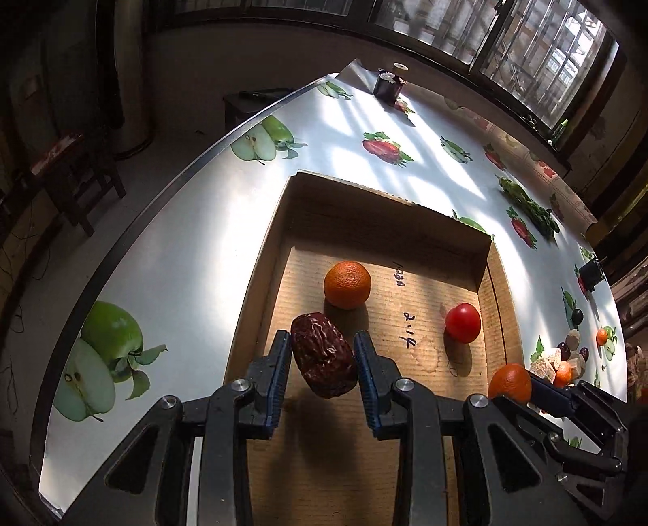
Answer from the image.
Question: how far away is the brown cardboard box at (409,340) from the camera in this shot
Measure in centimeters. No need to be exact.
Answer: About 17 centimeters.

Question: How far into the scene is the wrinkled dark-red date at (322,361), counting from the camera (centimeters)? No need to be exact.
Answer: About 10 centimeters.

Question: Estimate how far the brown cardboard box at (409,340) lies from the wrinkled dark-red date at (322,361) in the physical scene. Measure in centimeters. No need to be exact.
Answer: About 10 centimeters.

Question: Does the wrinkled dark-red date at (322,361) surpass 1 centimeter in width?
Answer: Yes.

